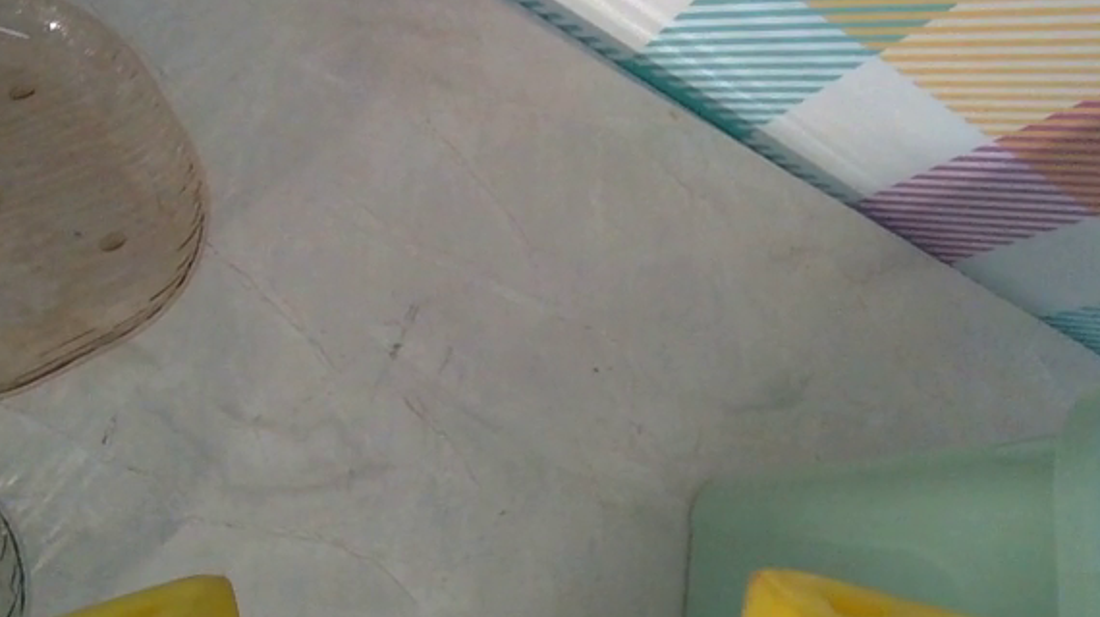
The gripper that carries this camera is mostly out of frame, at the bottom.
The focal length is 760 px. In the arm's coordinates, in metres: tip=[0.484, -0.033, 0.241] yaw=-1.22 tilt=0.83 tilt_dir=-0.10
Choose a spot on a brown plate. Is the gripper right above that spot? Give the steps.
Brown plate: at (12, 189)
Going straight down, the gripper lands at: (237, 561)
Gap right in the picture ≈ -0.091 m
Gap up in the picture ≈ 0.132 m
Picture right, in the arm's axes = (cos(yaw), sin(yaw)) = (cos(-1.22), sin(-1.22)) = (0.344, -0.939)
Picture up, in the arm's axes = (-sin(yaw), cos(yaw)) = (0.939, 0.344)
Move = gap right * picture right + gap up * picture up = -0.091 * (0.344, -0.939) + 0.132 * (0.939, 0.344) = (0.093, 0.131) m
Target = tip + move = (0.484, -0.033) + (0.093, 0.131) = (0.577, 0.098) m
Length of the move = sqrt(0.093^2 + 0.131^2) = 0.161 m
Lined up (within 0.02 m)? 0.161 >= 0.02, so no
